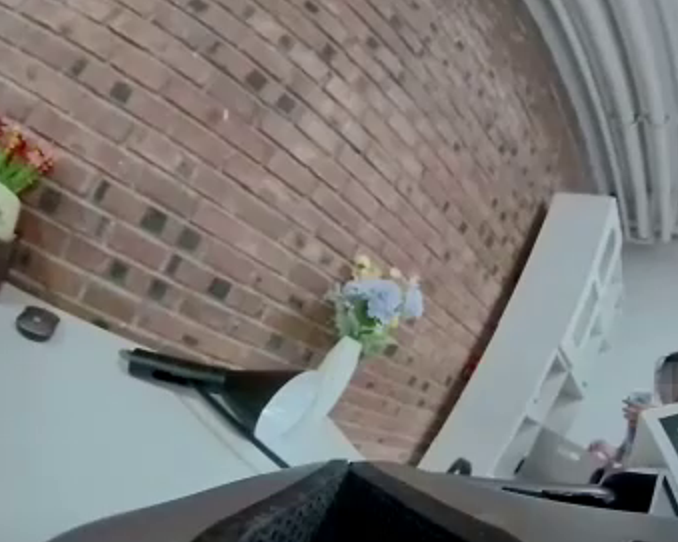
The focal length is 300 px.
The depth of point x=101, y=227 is 18.5 inches.
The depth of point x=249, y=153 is 23.3 inches.
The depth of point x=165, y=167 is 20.3 inches.
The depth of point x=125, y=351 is 17.7 inches.
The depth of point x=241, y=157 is 23.0 inches.
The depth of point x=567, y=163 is 51.3 inches.
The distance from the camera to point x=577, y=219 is 40.1 inches.
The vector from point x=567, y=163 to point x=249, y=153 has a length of 60.3 inches.
